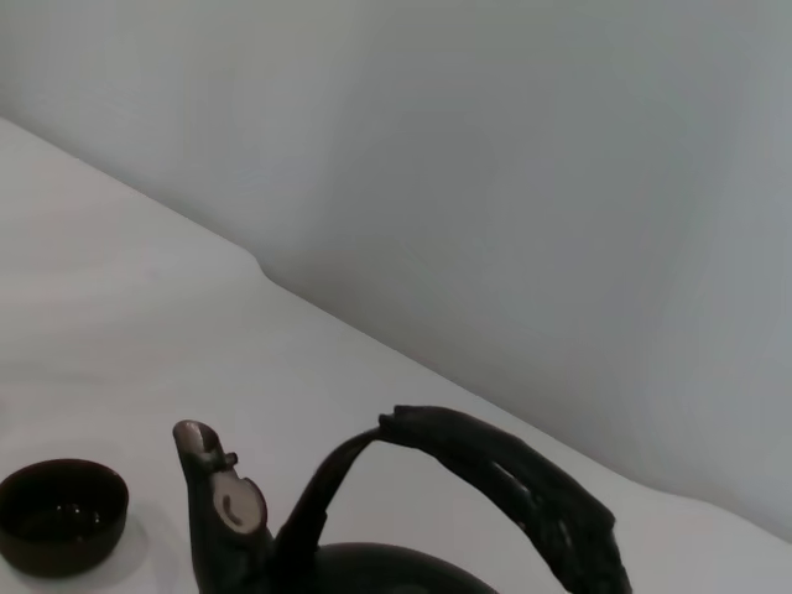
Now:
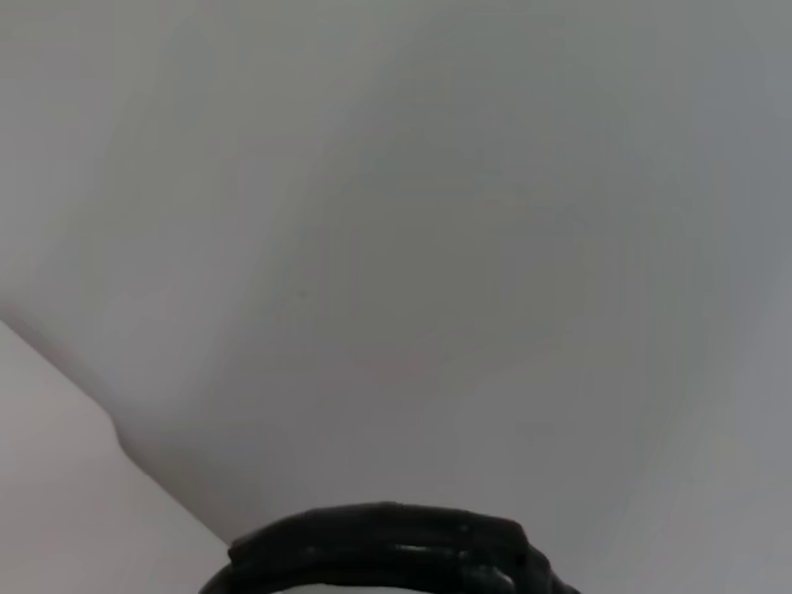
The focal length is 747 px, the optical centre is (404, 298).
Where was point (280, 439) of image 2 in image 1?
[382, 235]
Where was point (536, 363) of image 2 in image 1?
[582, 99]
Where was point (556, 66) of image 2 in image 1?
out of view
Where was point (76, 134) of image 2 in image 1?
[161, 20]
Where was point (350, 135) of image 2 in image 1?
out of view
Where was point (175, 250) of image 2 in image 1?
[261, 97]
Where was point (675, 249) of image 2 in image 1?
out of view
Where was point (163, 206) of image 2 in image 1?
[243, 60]
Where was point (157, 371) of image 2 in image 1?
[276, 206]
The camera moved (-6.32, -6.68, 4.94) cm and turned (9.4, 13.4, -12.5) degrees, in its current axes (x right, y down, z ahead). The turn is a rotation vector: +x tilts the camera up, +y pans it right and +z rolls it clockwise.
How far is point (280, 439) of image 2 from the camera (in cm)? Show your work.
In image 1: (382, 235)
Lens distortion: small
Corrected for the turn = (382, 235) rotated by (-9.4, -13.4, 12.5) degrees = (205, 334)
Parallax in y = 334 - 439 = -105 px
Pixels from centre = 334 - 298 = 36 px
Depth = (focal length · move down - pixels from centre · move ahead) / parallax = (747 · (-6.68) - 36 · 4.94) / (-105) = (-4989.96 - 177.84) / (-105) = -5167.8 / (-105) = 49.2 cm
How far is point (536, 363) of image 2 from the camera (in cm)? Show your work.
In image 1: (582, 99)
Lens distortion: small
Corrected for the turn = (582, 99) rotated by (-9.4, -13.4, 12.5) degrees = (426, 252)
Parallax in y = 252 - 363 = -111 px
Pixels from centre = 252 - 298 = -46 px
Depth = (focal length · move down - pixels from centre · move ahead) / parallax = (747 · (-6.68) - (-46) · 4.94) / (-111) = (-4989.96 - (-227.24)) / (-111) = -4762.72 / (-111) = 42.9 cm
